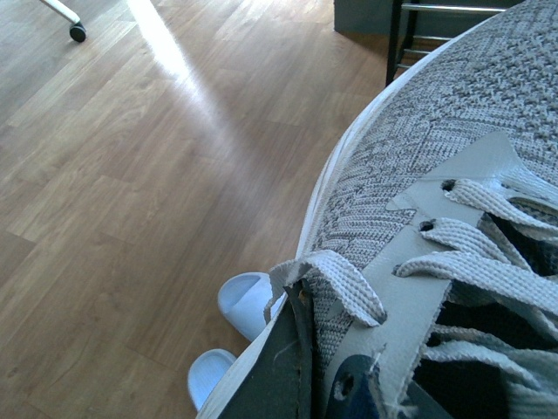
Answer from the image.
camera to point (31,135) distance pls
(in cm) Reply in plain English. I'd say 96.9 centimeters.
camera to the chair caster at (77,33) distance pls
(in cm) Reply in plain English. I'd say 124.1 centimeters.
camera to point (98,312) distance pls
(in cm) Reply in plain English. I'd say 63.6 centimeters.
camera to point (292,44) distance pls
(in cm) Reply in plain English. I'd say 100.8 centimeters.
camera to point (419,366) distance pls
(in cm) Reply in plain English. I'd say 7.8 centimeters.
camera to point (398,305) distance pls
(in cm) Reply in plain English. I'd say 7.1 centimeters.
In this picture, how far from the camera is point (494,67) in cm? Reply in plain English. Estimated at 11.8 centimeters.
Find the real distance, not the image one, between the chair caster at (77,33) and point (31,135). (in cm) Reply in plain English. That's roughly 51.0 centimeters.
